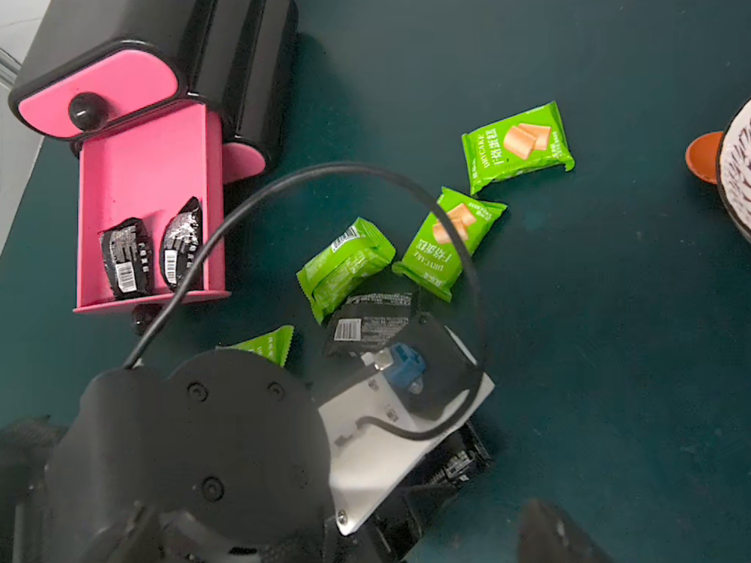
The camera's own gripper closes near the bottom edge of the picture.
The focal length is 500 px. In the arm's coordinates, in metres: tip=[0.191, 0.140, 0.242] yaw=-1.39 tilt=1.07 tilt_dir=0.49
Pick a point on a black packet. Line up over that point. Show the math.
Black packet: at (126, 243)
Going straight down, the gripper lands at: (544, 561)
Gap right in the picture ≈ -0.309 m
Gap up in the picture ≈ 0.237 m
Picture right, in the arm's axes = (cos(yaw), sin(yaw)) = (cos(-1.39), sin(-1.39)) = (0.180, -0.984)
Picture up, in the arm's axes = (-sin(yaw), cos(yaw)) = (0.984, 0.180)
Move = gap right × picture right + gap up × picture up = -0.309 × (0.180, -0.984) + 0.237 × (0.984, 0.180) = (0.178, 0.347) m
Goal = tip + move = (0.191, 0.140) + (0.178, 0.347) = (0.369, 0.487) m
Distance to move = √(0.178² + 0.347²) = 0.390 m
Already lined up (within 0.02 m)? 0.390 ≥ 0.02, so no
